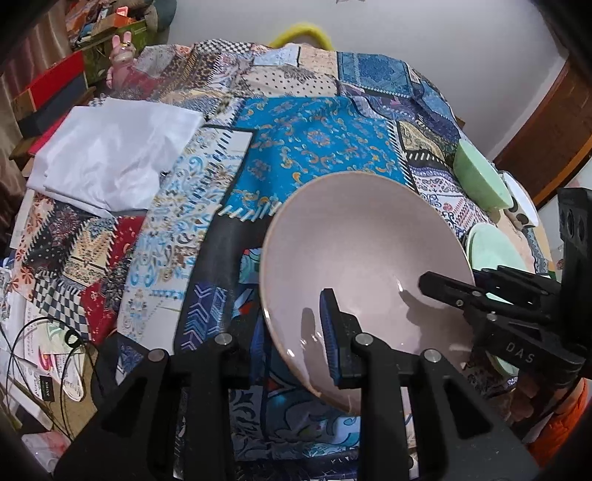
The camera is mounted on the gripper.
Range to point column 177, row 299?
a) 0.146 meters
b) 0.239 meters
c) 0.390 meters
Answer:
a) 0.146 meters
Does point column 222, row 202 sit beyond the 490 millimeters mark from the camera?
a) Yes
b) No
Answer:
b) No
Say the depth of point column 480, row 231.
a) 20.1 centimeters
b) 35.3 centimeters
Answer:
a) 20.1 centimeters
